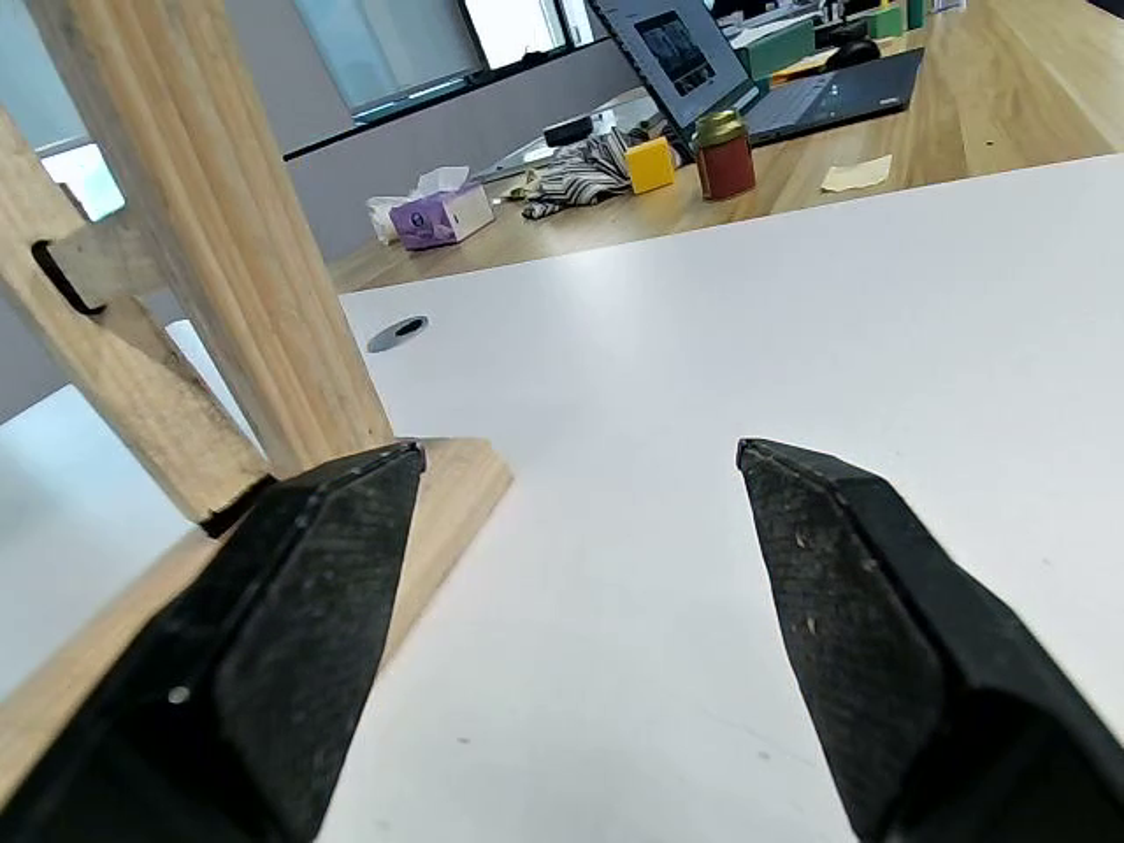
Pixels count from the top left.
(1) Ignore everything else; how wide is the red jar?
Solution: From the image, the width of the red jar is estimated at 4.8 cm.
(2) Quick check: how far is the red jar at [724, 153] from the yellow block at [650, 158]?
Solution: Measured point to point, the red jar at [724, 153] and the yellow block at [650, 158] are 16.2 cm apart.
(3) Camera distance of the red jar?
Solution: The range from the camera to the red jar is 50.2 cm.
